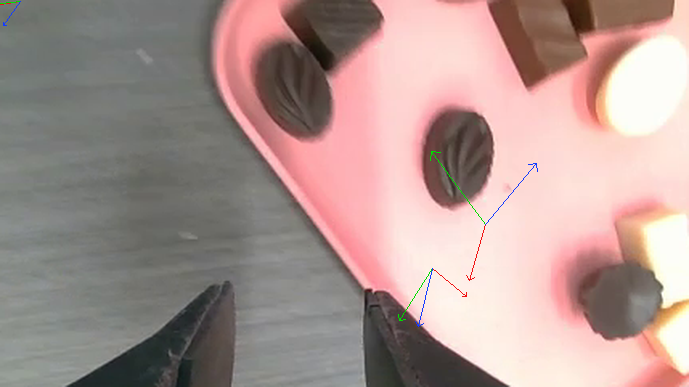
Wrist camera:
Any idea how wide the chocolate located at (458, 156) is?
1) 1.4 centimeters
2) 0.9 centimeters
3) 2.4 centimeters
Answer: 3)
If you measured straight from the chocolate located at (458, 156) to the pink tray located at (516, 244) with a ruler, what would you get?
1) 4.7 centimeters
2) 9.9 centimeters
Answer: 1)
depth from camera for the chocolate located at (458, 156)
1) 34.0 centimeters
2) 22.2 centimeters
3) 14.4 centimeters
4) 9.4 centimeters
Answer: 2)
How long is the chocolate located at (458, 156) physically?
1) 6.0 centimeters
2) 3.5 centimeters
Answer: 2)
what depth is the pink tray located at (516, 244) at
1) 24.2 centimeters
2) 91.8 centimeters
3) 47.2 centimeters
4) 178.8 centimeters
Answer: 1)
